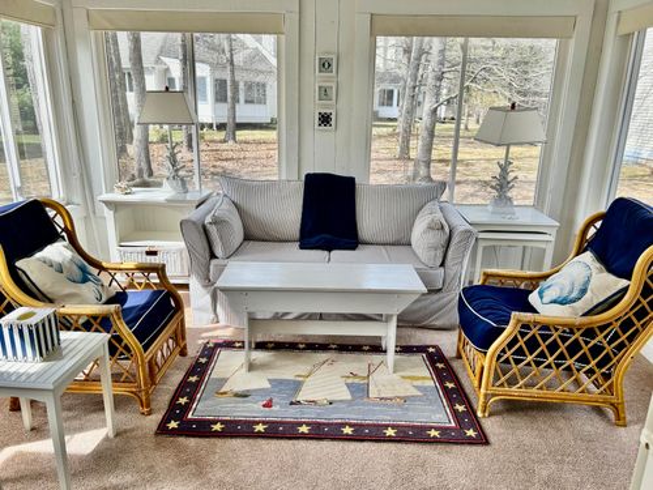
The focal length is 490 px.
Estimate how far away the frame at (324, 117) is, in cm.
380.9
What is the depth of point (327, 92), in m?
3.743
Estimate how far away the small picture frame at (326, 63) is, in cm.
370.5
